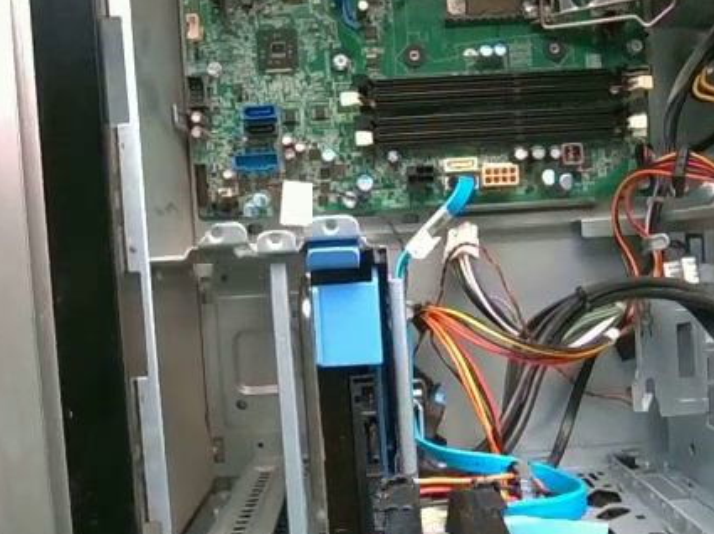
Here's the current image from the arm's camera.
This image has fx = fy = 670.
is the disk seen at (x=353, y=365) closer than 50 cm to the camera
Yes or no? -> Yes
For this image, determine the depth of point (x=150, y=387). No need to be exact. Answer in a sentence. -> I'd say 21 cm.
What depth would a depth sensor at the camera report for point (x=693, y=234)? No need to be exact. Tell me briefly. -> About 31 cm.
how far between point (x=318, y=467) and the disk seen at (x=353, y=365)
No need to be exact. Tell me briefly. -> About 4 cm.
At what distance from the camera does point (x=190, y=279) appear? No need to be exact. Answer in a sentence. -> I'd say 35 cm.
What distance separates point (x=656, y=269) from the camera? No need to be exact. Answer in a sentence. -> That's 33 cm.
